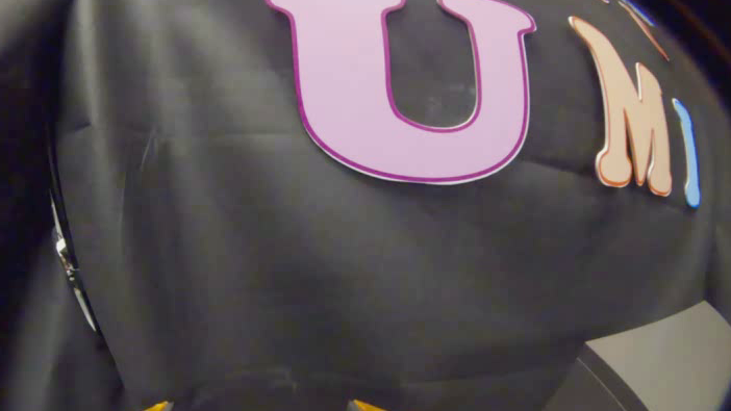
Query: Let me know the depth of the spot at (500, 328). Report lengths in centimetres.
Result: About 43.8 cm from the camera.
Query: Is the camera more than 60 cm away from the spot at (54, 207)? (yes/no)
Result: no
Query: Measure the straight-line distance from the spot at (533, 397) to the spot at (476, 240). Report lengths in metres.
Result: Straight line: 0.359 m.
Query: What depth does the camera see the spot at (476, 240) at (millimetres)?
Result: Estimated at 410 mm.
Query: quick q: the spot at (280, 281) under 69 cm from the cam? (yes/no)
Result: yes
